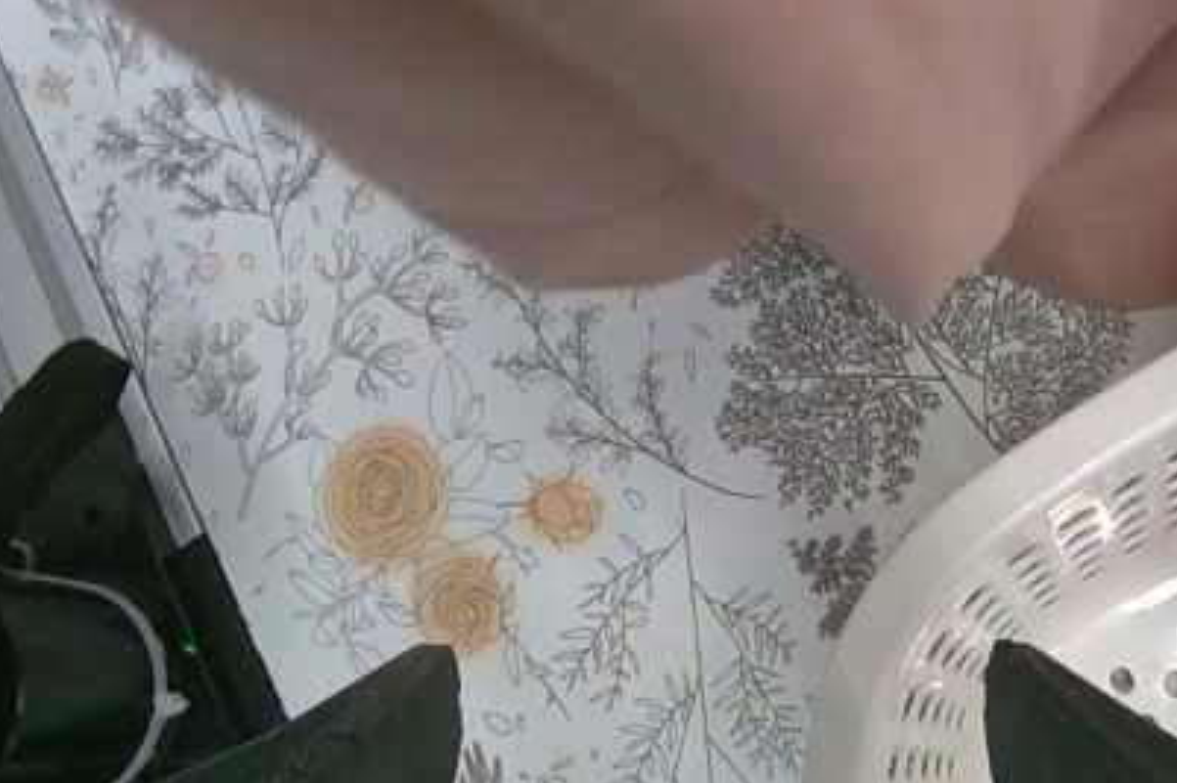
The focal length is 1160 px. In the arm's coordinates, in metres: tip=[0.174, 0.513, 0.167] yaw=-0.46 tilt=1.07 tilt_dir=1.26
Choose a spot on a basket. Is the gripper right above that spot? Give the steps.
Basket: at (1113, 546)
Going straight down, the gripper lands at: (808, 688)
Gap right in the picture ≈ 0.056 m
Gap up in the picture ≈ 0.032 m
Picture right, in the arm's axes = (cos(yaw), sin(yaw)) = (cos(-0.46), sin(-0.46)) = (0.896, -0.444)
Picture up, in the arm's axes = (-sin(yaw), cos(yaw)) = (0.444, 0.896)
Move = gap right × picture right + gap up × picture up = 0.056 × (0.896, -0.444) + 0.032 × (0.444, 0.896) = (0.064, 0.004) m
New position = tip + move = (0.174, 0.513) + (0.064, 0.004) = (0.238, 0.517) m
Length of the move = √(0.064² + 0.004²) = 0.064 m
Lined up (within 0.02 m)? 0.064 ≥ 0.02, so no
